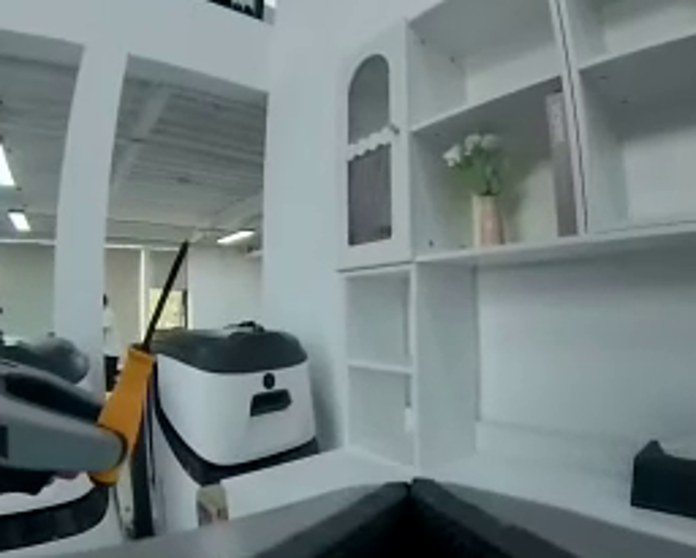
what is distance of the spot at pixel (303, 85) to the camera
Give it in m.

Around 1.831 metres

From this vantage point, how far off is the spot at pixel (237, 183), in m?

Around 4.092 metres

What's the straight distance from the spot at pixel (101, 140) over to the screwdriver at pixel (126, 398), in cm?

Around 185.7 centimetres

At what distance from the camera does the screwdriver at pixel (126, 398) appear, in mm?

Around 246 millimetres

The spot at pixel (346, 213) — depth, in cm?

Around 110.3 centimetres

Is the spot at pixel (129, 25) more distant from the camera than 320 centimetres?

No

